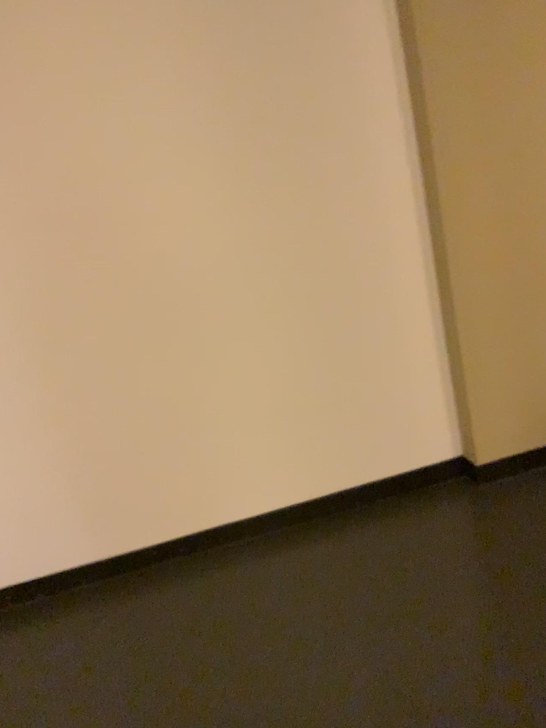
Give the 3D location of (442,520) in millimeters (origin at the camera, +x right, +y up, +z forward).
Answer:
(670, -621, 2724)

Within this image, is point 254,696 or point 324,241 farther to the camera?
point 324,241

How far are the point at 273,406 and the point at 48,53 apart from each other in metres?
1.55

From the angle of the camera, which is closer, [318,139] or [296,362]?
[318,139]

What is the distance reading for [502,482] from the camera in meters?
2.91

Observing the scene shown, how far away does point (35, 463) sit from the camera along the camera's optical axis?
266 centimetres

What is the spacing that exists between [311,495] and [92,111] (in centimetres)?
176

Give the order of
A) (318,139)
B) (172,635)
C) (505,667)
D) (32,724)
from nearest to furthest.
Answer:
1. (505,667)
2. (32,724)
3. (172,635)
4. (318,139)

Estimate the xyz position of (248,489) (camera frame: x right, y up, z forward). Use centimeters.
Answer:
(-10, -53, 288)

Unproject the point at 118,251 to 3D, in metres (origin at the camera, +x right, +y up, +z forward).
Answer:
(-0.58, 0.42, 2.54)

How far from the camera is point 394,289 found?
2.81 metres

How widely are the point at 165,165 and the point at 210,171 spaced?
0.55 ft

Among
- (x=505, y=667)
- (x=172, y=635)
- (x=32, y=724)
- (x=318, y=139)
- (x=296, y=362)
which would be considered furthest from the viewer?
(x=296, y=362)

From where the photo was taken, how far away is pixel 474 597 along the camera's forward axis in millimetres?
2240

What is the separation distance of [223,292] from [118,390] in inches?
22.1

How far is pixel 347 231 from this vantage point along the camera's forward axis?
272cm

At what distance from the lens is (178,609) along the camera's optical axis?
2509mm

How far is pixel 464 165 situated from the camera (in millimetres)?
2623

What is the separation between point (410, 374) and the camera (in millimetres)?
2913

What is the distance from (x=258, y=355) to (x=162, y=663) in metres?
1.17

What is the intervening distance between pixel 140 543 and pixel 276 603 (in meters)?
0.70

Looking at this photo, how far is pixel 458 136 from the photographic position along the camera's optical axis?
8.50 ft

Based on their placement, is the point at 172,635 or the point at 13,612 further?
the point at 13,612
